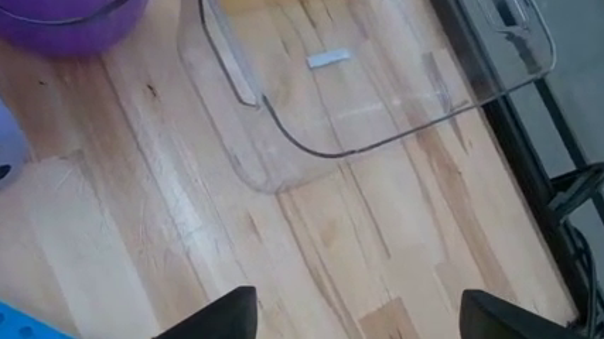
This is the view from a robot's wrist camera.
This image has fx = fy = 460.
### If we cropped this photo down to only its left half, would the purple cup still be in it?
yes

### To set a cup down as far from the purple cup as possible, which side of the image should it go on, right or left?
right

